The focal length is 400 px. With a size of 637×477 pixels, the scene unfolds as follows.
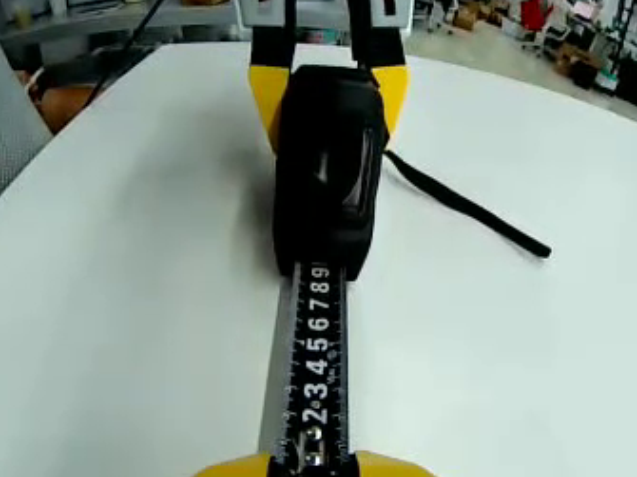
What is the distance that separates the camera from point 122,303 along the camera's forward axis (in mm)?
175

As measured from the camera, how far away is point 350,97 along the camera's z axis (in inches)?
6.25

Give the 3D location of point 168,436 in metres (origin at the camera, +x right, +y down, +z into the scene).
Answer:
(-0.058, 0.075, 0.132)

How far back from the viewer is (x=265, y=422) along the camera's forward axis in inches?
5.56

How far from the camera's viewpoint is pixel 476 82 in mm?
462

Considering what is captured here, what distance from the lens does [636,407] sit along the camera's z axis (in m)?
0.149

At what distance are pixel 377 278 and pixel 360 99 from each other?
0.294ft

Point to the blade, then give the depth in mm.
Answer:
(312, 360), 144 mm

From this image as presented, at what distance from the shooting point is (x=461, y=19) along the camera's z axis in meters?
4.100

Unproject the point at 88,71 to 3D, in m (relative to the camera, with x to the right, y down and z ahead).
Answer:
(-0.869, -0.651, 1.252)

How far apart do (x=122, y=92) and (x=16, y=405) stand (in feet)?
1.083

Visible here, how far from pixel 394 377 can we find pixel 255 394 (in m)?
0.059

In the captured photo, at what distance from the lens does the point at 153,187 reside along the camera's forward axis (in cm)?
24.3

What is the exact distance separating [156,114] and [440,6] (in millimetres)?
4425

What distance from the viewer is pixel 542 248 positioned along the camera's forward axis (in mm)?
220

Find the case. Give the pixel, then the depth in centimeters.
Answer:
(331, 189), 16.5 centimeters

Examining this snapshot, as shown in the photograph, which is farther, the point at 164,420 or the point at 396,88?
the point at 396,88

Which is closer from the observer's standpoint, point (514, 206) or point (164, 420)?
point (164, 420)

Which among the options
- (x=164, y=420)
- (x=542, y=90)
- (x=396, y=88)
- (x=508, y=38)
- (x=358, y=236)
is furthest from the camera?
(x=508, y=38)
